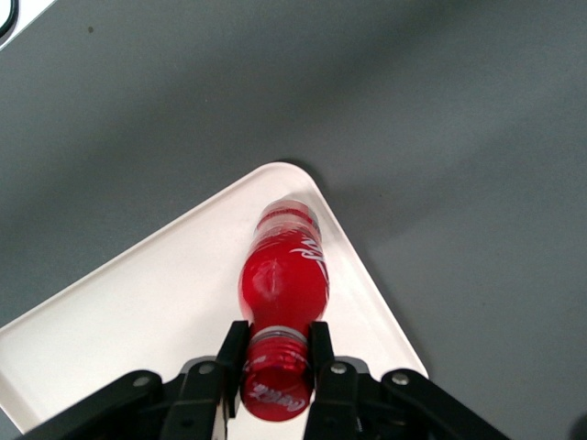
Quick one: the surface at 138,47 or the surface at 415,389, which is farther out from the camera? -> the surface at 138,47
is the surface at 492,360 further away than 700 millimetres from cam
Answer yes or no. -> no
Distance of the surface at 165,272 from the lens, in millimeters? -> about 316 millimetres
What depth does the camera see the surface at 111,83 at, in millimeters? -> about 288 millimetres
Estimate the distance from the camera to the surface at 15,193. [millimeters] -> about 307 millimetres
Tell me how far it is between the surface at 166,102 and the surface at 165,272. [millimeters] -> about 147 millimetres
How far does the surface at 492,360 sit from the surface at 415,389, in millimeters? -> about 284 millimetres
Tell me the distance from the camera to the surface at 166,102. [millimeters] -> about 290 millimetres
